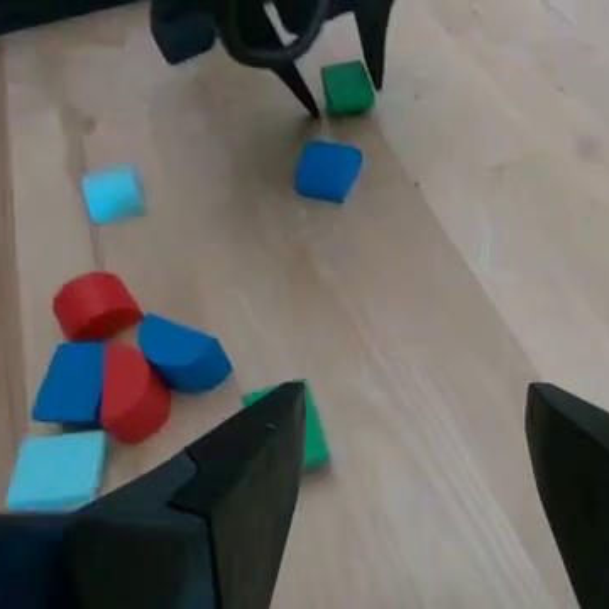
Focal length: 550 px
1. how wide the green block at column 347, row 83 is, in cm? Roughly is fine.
3 cm
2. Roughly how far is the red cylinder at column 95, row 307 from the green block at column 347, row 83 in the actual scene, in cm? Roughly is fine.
21 cm
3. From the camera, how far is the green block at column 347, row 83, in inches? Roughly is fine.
14 in
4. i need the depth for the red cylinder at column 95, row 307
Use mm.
273 mm
